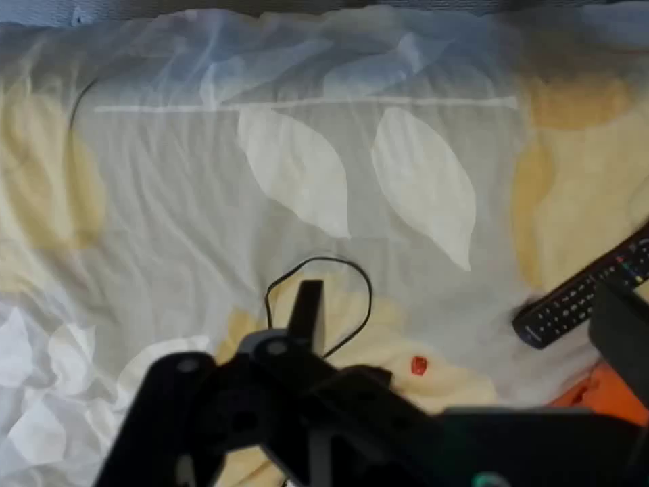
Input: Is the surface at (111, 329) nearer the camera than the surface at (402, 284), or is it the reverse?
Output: The surface at (402, 284).
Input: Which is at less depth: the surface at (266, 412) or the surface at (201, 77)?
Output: The surface at (266, 412).
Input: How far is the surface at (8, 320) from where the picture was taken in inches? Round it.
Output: 29 inches.
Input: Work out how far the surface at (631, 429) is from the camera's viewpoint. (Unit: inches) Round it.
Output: 3 inches.
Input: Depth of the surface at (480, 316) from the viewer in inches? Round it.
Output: 22 inches.
